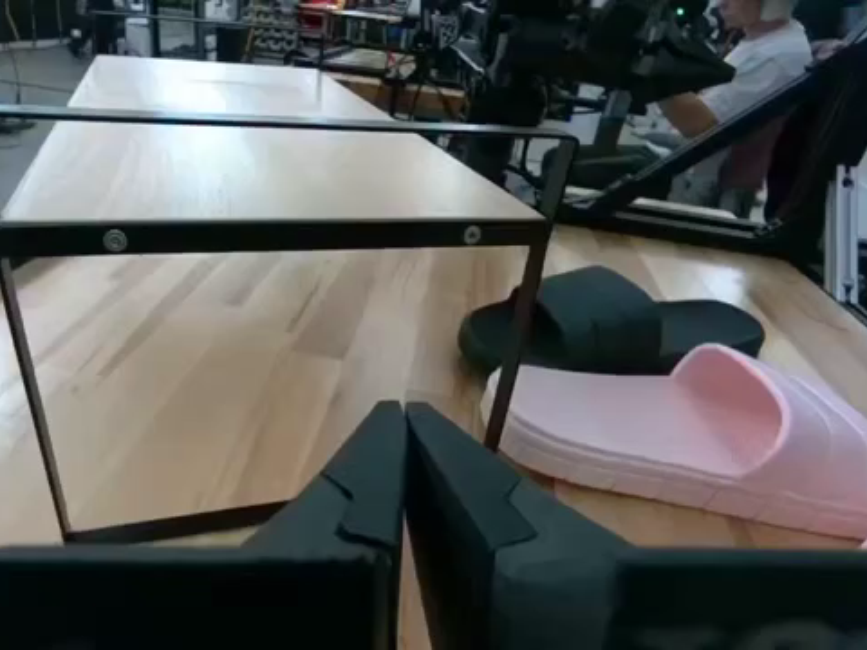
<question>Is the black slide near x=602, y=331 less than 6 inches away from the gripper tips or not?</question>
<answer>no</answer>
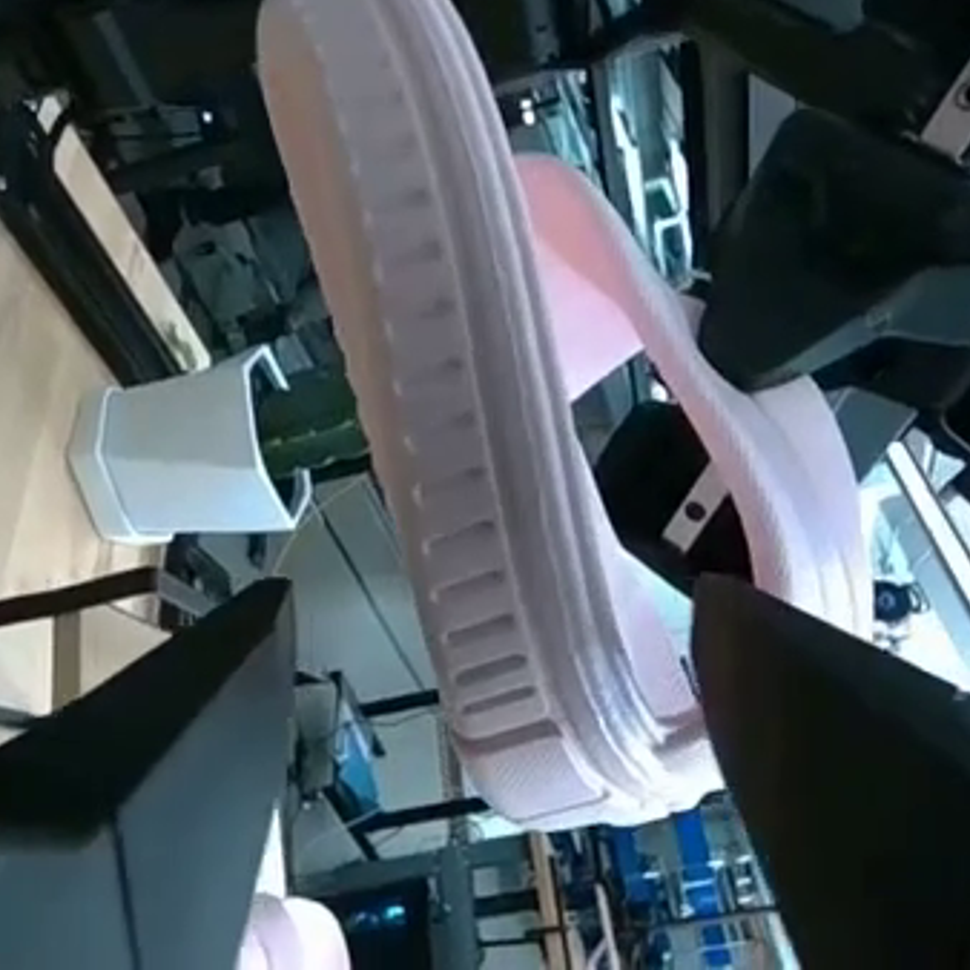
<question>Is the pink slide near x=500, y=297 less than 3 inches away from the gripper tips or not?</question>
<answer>yes</answer>
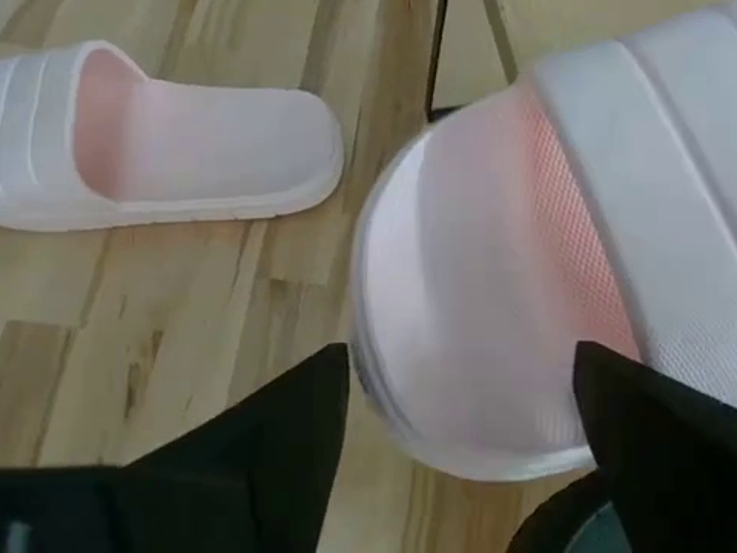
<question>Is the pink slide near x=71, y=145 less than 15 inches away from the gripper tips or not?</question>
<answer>yes</answer>
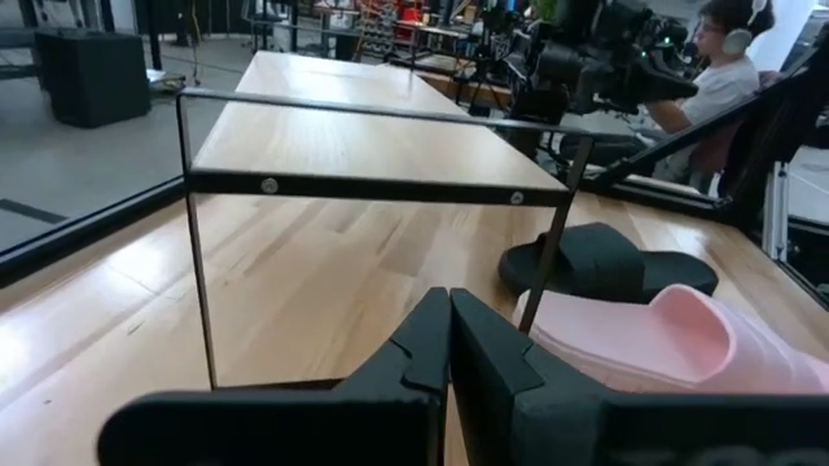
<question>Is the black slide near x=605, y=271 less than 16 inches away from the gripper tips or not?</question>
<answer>yes</answer>
